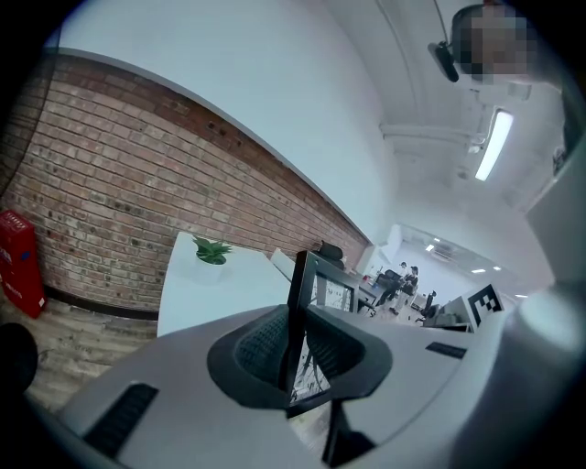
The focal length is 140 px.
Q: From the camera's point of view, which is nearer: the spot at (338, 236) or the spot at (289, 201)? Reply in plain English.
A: Pretty sure it's the spot at (289, 201).
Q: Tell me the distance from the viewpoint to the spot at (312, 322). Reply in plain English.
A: Somewhere near 9.7 centimeters.
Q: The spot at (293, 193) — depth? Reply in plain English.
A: Estimated at 114.3 centimeters.
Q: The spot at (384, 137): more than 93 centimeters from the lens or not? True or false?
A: true
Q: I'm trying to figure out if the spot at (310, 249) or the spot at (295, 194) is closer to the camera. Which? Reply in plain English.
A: The spot at (295, 194) is the nearer one.
